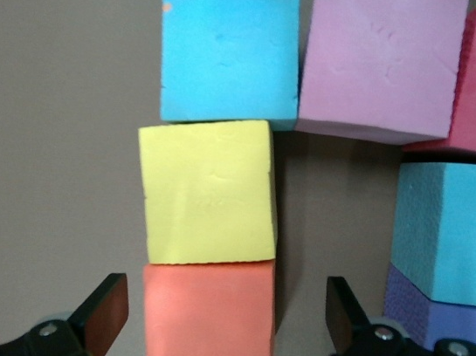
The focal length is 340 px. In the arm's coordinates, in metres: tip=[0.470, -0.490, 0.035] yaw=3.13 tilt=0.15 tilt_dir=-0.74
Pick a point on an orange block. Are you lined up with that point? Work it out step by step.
Orange block: at (210, 318)
Going straight down, the gripper lands at: (227, 293)
Offset right in the picture ≈ -0.006 m
Offset up in the picture ≈ -0.007 m
Picture right, in the arm's axes = (cos(yaw), sin(yaw)) = (cos(3.13), sin(3.13)) = (-1.000, 0.012)
Picture up, in the arm's axes = (-sin(yaw), cos(yaw)) = (-0.012, -1.000)
Move = offset right × picture right + offset up × picture up = -0.006 × (-1.000, 0.012) + (-0.007) × (-0.012, -1.000) = (0.006, 0.007) m
New position = tip + move = (0.470, -0.490) + (0.006, 0.007) = (0.476, -0.483) m
Length of the move = √(0.006² + 0.007²) = 0.009 m
Lined up (within 0.02 m)? 0.009 < 0.02, so yes
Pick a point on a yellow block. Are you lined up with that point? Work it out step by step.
Yellow block: at (207, 193)
Going straight down, the gripper lands at: (227, 293)
Offset right in the picture ≈ -0.006 m
Offset up in the picture ≈ 0.050 m
Picture right, in the arm's axes = (cos(yaw), sin(yaw)) = (cos(3.13), sin(3.13)) = (-1.000, 0.012)
Picture up, in the arm's axes = (-sin(yaw), cos(yaw)) = (-0.012, -1.000)
Move = offset right × picture right + offset up × picture up = -0.006 × (-1.000, 0.012) + 0.050 × (-0.012, -1.000) = (0.005, -0.050) m
New position = tip + move = (0.470, -0.490) + (0.005, -0.050) = (0.475, -0.540) m
Length of the move = √(0.005² + (-0.050)²) = 0.050 m
Lined up (within 0.02 m)? 0.050 ≥ 0.02, so no
